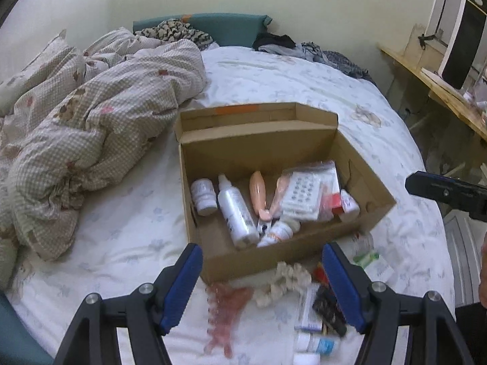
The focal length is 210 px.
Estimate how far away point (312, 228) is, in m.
0.329
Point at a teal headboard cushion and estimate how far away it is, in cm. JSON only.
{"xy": [228, 29], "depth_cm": 88.1}
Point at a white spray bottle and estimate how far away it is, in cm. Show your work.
Position in the image: (237, 213)
Endpoints: (223, 215), (247, 205)
Size in pixels = √((247 - 223)² + (215 - 205)²) = 26 px
Actual size ≈ 3.8 cm
Distance = focal length · actual size / size in pixels = 210 · 3.8 / 26 = 30.7 cm
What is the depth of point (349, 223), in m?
0.236
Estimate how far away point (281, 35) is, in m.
0.921
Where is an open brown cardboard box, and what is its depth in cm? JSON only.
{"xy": [285, 250], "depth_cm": 22.8}
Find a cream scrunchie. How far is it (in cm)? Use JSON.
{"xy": [285, 282], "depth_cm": 25.2}
